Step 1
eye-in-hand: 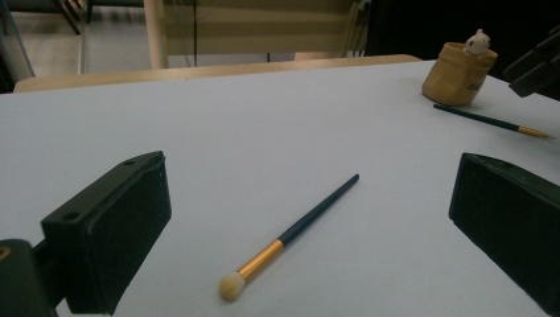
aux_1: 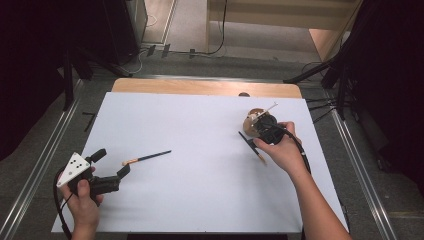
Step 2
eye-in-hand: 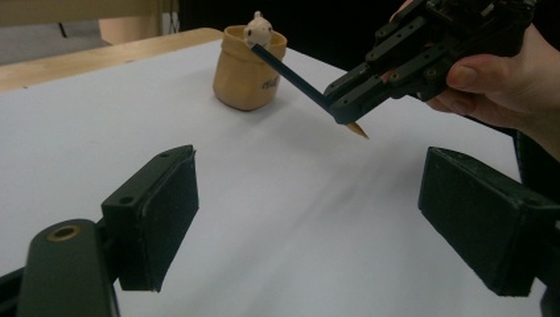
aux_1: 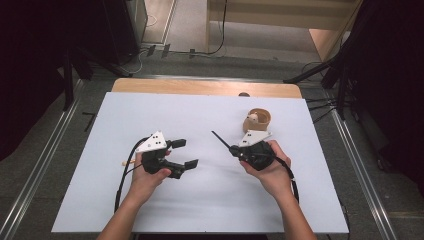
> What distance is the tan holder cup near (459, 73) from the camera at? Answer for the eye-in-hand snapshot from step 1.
40.4 cm
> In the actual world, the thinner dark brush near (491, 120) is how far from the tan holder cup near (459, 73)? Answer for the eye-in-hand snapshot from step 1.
8.0 cm
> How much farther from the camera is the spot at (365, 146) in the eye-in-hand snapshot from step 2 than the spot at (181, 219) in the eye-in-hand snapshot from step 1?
13.9 cm
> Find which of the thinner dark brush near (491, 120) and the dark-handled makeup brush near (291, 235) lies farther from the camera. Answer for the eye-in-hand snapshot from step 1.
the thinner dark brush
